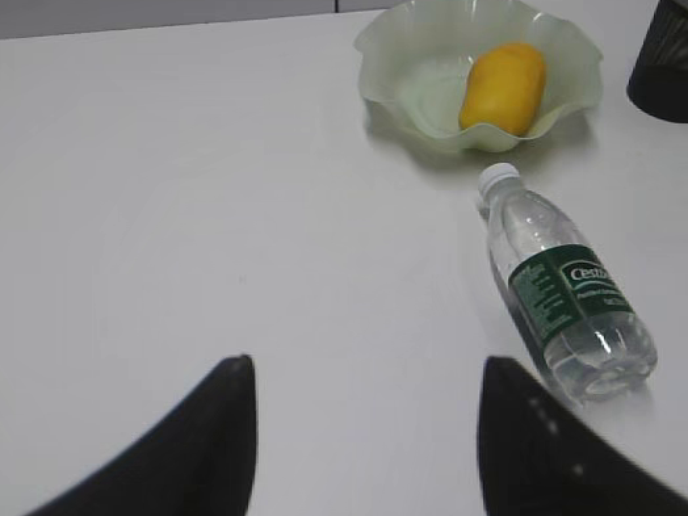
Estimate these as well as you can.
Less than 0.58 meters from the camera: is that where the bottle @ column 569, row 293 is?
Yes.
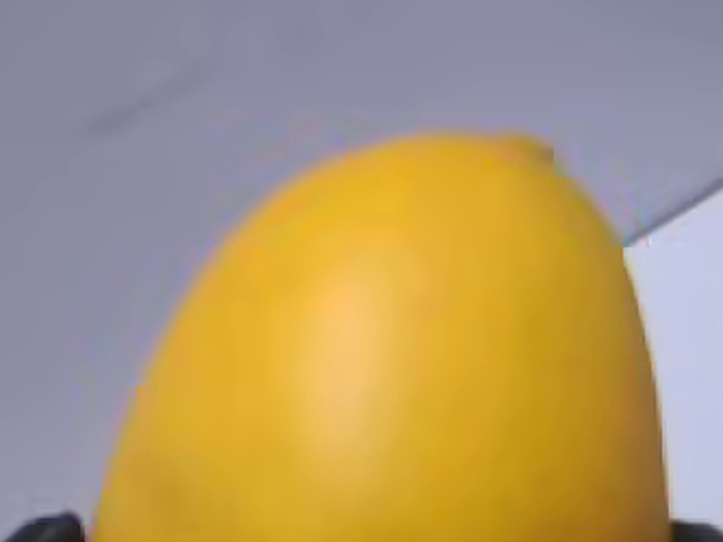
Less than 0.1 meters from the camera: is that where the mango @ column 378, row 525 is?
Yes.
